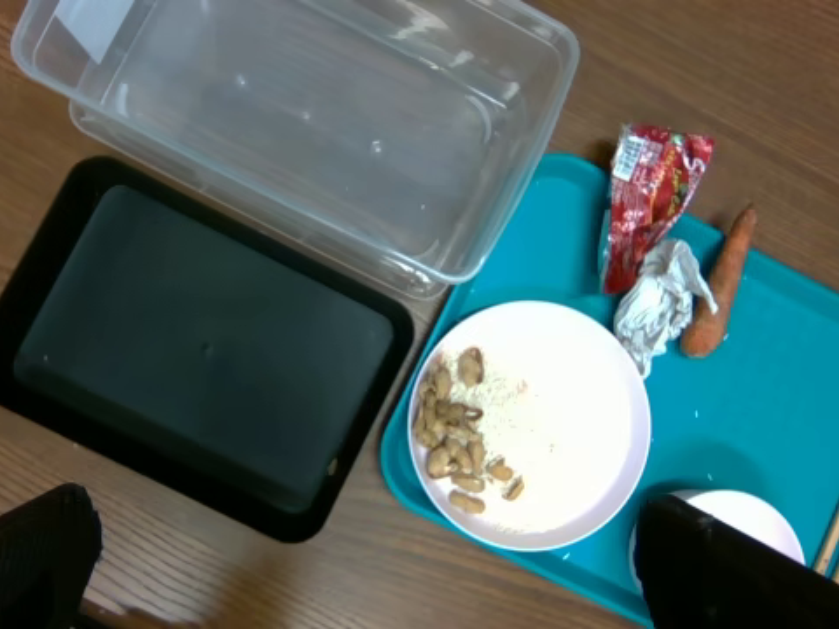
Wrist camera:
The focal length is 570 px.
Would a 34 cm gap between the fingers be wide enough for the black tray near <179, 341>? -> Yes
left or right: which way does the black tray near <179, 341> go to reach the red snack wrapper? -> Right
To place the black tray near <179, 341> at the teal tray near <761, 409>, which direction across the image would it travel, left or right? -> Right
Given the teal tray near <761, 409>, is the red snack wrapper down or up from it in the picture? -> Up
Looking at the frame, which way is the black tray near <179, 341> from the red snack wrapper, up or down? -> Down
